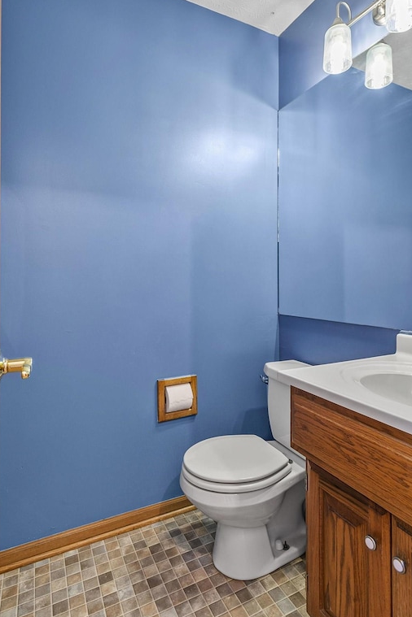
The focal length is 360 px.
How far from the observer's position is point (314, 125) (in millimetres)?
1715

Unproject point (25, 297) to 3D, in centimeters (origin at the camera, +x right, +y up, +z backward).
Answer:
(-72, 5, -148)

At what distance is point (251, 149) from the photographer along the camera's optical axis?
6.17ft

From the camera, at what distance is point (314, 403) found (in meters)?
1.05

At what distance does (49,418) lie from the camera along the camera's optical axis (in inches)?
61.3

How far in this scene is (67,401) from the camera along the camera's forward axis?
5.20ft

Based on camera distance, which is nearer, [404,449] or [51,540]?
[404,449]

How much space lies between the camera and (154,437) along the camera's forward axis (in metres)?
1.76

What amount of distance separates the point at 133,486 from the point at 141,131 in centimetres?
163

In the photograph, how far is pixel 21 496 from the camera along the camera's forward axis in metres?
1.53

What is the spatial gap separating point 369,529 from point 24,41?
201cm

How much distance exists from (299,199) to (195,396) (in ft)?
3.77

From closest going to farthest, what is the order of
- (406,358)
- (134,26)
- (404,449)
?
(404,449) < (406,358) < (134,26)

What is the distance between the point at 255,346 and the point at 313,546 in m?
1.00

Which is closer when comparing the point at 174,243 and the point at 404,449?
the point at 404,449

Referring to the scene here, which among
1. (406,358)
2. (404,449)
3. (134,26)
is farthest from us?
(134,26)

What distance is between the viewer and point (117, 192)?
5.23ft

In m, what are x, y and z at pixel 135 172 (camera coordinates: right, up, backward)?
(-0.32, 0.63, -1.62)

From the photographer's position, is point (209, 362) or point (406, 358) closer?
point (406, 358)

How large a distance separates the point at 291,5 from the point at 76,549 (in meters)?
2.70

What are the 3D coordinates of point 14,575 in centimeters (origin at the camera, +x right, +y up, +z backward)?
(-73, -102, -151)

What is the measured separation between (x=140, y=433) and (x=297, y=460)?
71cm

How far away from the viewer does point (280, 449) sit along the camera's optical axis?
1.68m
